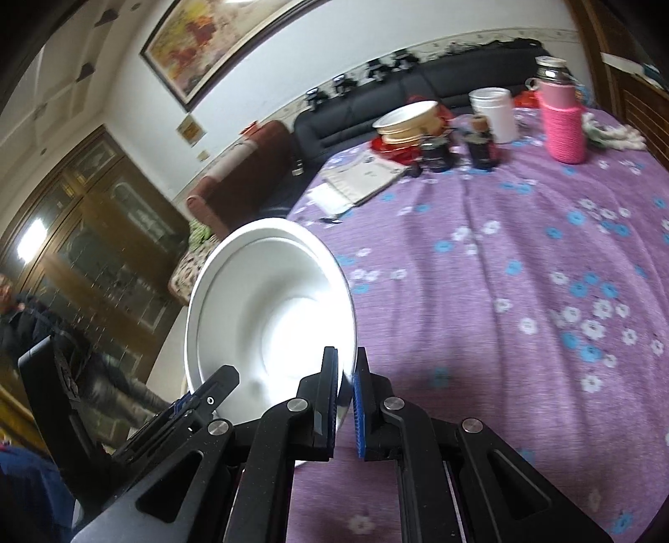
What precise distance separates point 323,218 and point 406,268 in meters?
0.253

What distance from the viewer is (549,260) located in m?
0.221

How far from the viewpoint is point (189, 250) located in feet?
8.060

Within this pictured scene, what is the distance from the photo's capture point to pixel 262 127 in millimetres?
1568

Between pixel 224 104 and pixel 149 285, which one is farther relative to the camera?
pixel 149 285

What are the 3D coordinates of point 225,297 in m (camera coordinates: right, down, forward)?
(-0.090, 0.008, 0.186)

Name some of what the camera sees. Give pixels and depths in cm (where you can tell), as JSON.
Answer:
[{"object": "white tub", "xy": [494, 111], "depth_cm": 33.7}, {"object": "pink-sleeved flask", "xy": [563, 121]}, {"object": "purple flowered worktop", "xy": [502, 267], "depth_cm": 25.1}]

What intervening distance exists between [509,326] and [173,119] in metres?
2.932

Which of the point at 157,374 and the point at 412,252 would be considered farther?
the point at 157,374

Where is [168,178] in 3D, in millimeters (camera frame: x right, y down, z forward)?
(-2152, -1356, 2481)

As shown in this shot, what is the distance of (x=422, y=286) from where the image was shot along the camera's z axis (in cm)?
29.7

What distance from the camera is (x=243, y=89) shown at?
4.802 feet

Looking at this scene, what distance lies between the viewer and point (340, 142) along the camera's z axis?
1433 millimetres

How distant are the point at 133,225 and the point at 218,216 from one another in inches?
83.57

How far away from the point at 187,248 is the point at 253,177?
2172 mm

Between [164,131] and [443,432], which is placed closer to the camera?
[443,432]

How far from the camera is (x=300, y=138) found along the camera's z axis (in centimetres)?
151.8

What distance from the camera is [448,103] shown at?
105.2 centimetres
